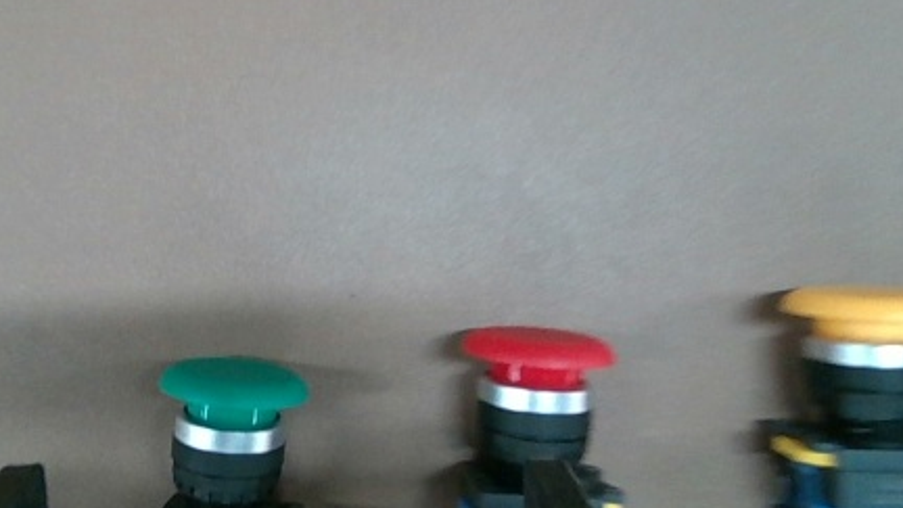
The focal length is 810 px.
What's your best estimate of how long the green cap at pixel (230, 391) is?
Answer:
1.4 in.
